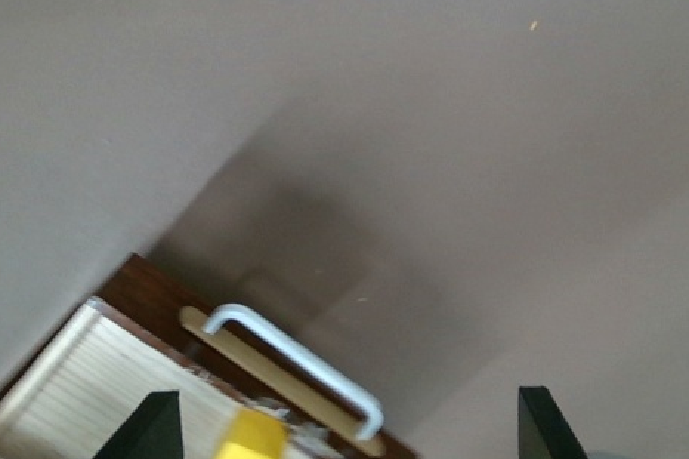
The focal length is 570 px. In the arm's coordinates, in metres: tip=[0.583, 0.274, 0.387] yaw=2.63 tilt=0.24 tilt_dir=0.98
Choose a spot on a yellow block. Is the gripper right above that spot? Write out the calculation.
Yellow block: pixel (244, 455)
Going straight down, the gripper lands at: (380, 109)
Offset right in the picture ≈ -0.107 m
Offset up in the picture ≈ -0.241 m
Picture right, in the arm's axes = (cos(yaw), sin(yaw)) = (cos(2.63), sin(2.63)) = (-0.872, 0.490)
Picture up, in the arm's axes = (-sin(yaw), cos(yaw)) = (-0.490, -0.872)
Move = offset right · picture right + offset up · picture up = -0.107 · (-0.872, 0.490) + (-0.241) · (-0.490, -0.872) = (0.211, 0.158) m
New position = tip + move = (0.583, 0.274) + (0.211, 0.158) = (0.794, 0.432) m
Length of the move = √(0.211² + 0.158²) = 0.264 m
Lined up (within 0.02 m)? 0.264 ≥ 0.02, so no
